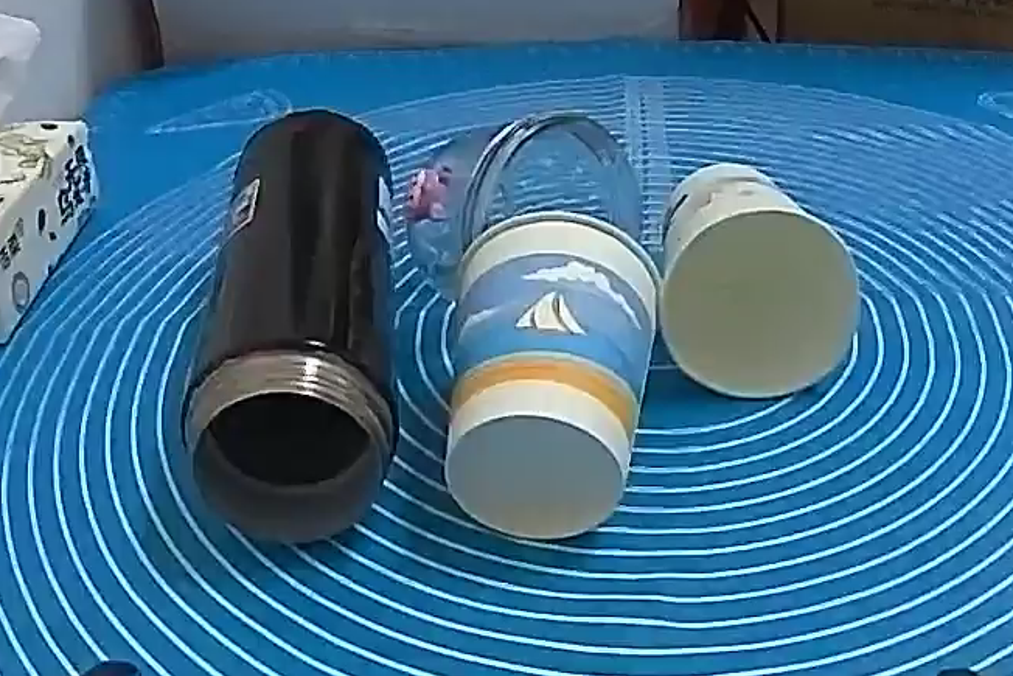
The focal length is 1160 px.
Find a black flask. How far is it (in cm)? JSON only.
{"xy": [292, 362], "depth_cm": 32.6}
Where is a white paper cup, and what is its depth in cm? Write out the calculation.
Pixel: (758, 286)
Edge pixels: (664, 278), (857, 283)
Size in pixels = sqrt((857 - 664)^2 + (283 - 278)^2) = 193 px
Actual size: about 6.6 cm
Distance = focal length * actual size / size in pixels = 1160 * 6.6 / 193 = 39.7 cm
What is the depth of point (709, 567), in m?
0.335
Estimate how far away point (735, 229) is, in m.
0.375
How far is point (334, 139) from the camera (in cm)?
44.7
